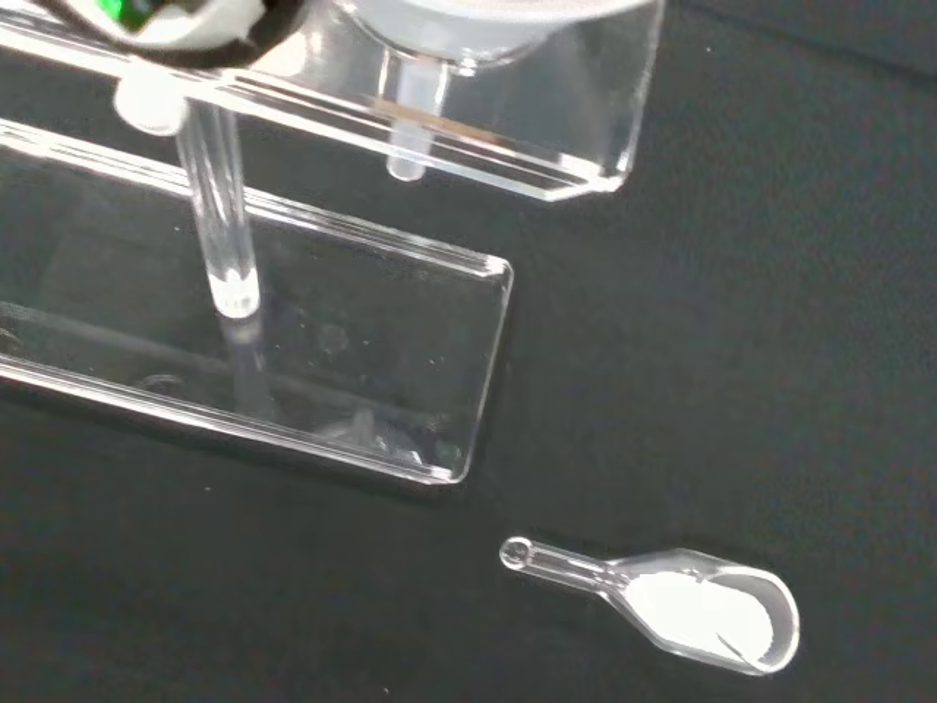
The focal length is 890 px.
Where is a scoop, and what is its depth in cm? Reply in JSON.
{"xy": [688, 604], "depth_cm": 31.9}
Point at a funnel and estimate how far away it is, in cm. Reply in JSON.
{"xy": [469, 28], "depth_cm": 14.4}
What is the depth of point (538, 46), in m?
0.174
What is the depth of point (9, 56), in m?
0.368
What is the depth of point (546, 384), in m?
0.352
